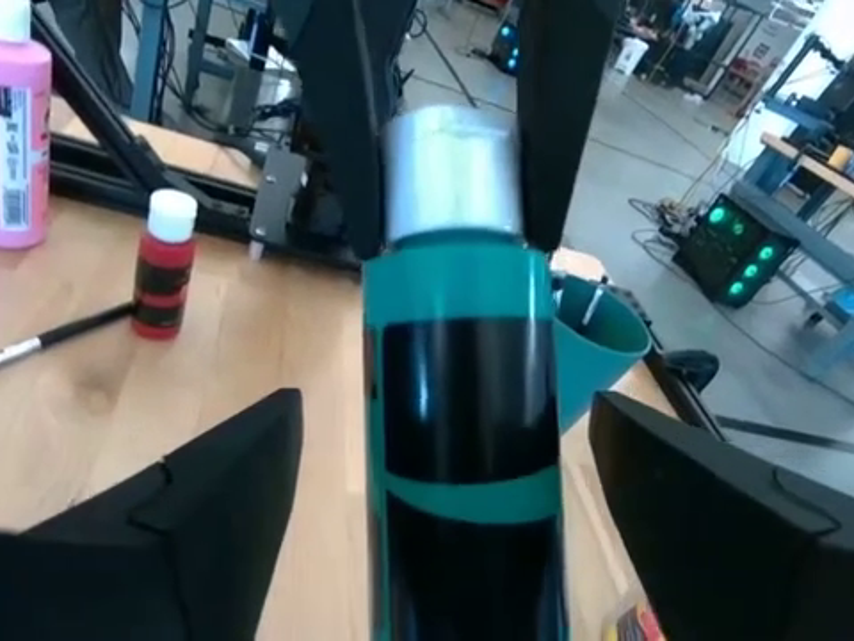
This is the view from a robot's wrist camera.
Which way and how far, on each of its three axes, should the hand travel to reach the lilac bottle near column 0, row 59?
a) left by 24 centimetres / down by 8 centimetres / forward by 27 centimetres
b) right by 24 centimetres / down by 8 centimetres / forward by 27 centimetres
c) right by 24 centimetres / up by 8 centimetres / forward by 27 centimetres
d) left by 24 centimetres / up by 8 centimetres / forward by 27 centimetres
d

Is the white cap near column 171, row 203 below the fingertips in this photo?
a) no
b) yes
a

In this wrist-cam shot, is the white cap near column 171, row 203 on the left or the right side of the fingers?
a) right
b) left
b

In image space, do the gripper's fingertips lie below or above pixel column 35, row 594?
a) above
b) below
a

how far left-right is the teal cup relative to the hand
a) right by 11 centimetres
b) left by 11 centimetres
a

